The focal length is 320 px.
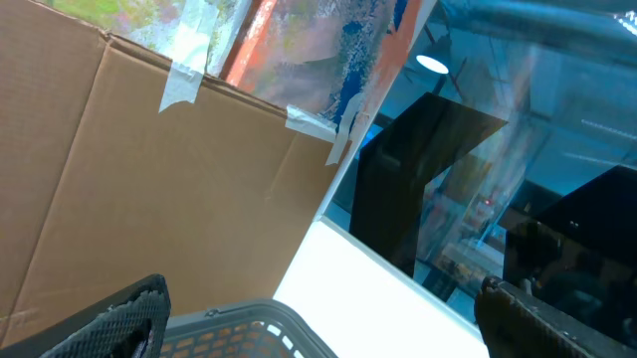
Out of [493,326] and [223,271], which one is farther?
[223,271]

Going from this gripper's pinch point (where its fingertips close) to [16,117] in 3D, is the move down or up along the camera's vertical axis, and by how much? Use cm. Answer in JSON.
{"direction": "up", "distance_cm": 10.2}

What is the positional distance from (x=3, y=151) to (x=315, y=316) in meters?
0.76

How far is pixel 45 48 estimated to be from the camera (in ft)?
1.12

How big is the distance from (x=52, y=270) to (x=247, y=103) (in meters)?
0.38

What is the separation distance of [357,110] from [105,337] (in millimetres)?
788

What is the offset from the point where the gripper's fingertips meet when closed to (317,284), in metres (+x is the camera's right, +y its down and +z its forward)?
(-0.010, 0.262, 0.817)

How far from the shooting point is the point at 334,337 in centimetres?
85.5

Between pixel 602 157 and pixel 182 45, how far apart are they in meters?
0.76

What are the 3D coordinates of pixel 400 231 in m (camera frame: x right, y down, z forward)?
(0.201, 0.128, 0.814)

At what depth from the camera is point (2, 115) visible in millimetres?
343

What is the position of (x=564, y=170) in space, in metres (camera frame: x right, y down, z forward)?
(0.488, -0.019, 0.639)

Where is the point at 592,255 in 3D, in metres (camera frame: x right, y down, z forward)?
(0.512, 0.141, 0.602)

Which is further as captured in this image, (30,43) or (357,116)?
(357,116)

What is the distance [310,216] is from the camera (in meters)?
0.89

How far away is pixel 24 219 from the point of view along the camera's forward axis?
401mm

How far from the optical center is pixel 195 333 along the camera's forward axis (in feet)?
1.59

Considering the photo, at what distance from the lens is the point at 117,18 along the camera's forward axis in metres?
0.38

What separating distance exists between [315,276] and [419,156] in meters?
0.44

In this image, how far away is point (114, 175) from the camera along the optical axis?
0.45 meters

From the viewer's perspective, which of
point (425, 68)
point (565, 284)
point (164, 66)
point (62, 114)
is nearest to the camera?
point (62, 114)

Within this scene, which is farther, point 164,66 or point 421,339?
point 421,339

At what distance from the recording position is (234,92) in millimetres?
534

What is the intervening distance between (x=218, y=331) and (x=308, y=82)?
0.48 meters

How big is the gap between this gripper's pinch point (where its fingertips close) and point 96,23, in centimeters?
43.0

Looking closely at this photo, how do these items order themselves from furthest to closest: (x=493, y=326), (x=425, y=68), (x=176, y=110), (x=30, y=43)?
(x=425, y=68)
(x=176, y=110)
(x=30, y=43)
(x=493, y=326)

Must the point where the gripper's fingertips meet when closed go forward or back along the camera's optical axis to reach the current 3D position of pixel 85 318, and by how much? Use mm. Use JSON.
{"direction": "back", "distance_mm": 27}
